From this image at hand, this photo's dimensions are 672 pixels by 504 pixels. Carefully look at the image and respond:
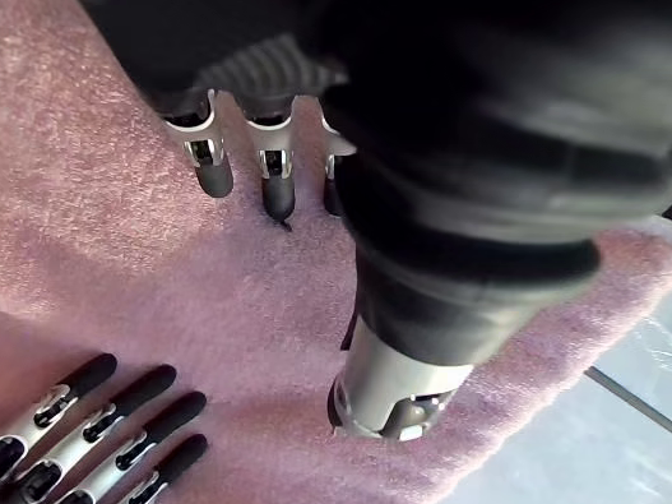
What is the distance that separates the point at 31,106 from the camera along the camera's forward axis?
16.5 cm

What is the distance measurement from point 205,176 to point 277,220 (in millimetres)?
36

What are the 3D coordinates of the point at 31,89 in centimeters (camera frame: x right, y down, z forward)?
(-13.2, -7.0, 16.3)

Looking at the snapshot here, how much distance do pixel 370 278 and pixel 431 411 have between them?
0.056 meters

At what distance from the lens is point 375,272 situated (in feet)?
0.224

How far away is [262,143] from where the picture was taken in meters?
0.142

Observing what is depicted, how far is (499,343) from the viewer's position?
0.256 ft

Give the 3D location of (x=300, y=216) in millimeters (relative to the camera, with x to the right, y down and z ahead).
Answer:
(-16, -16, 171)

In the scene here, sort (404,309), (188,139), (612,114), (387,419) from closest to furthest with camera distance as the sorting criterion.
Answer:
(612,114), (404,309), (387,419), (188,139)

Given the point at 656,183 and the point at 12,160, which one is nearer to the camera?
the point at 656,183

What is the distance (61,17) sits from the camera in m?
0.152

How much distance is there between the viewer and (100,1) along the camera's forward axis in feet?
0.223

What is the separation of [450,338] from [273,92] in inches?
2.59

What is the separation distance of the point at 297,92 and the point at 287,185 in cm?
7.3

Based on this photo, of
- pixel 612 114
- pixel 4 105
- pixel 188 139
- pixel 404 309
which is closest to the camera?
pixel 612 114

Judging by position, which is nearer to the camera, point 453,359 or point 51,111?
point 453,359

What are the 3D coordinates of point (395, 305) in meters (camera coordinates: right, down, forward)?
(0.011, 0.010, 0.071)

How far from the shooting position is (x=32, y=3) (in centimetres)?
15.0

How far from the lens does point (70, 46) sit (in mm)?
157

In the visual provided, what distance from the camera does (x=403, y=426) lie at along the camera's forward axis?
0.353 feet

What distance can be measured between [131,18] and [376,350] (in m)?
0.082

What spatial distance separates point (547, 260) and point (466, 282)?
1.3cm

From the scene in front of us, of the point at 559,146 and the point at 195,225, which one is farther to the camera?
the point at 195,225
